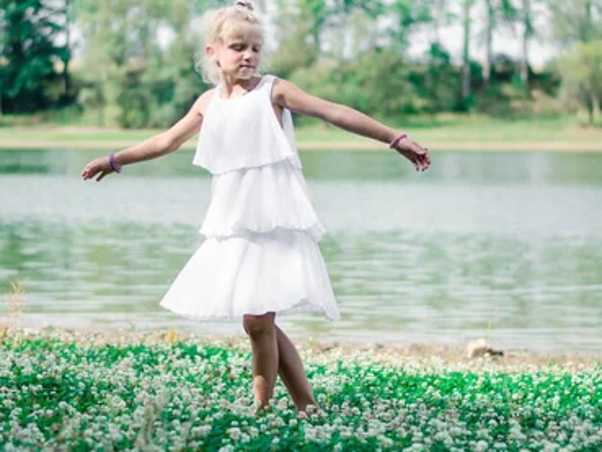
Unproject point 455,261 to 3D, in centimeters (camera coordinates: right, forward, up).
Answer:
(206, 1872, -48)

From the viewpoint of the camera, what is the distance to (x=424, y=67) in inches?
2482

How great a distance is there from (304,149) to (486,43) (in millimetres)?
11789

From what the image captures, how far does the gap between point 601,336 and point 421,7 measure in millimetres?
52948

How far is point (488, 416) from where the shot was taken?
636 centimetres

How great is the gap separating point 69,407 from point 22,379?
3.32 ft

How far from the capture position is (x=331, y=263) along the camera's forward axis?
1797cm

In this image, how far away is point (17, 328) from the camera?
1037 cm

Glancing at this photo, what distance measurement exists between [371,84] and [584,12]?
34.7ft

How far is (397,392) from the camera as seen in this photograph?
7.07m

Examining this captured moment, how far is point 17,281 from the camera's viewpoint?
1540 cm

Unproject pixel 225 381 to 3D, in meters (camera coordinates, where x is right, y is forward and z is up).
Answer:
(-0.39, 7.33, -0.81)

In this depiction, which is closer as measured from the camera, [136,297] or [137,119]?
[136,297]

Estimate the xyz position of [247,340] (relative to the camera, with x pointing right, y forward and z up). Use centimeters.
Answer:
(-41, 1078, -88)

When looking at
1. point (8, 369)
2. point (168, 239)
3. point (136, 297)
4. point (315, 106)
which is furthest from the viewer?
point (168, 239)

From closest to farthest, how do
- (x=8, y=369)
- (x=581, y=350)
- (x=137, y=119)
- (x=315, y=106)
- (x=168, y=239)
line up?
(x=315, y=106) → (x=8, y=369) → (x=581, y=350) → (x=168, y=239) → (x=137, y=119)

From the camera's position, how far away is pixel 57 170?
41.7m

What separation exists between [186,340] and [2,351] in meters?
2.27

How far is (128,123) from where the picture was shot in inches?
2266

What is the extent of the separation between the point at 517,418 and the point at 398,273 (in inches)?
420

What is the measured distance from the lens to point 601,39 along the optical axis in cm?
6205

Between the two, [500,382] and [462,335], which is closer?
[500,382]

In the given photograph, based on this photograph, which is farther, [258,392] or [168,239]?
[168,239]
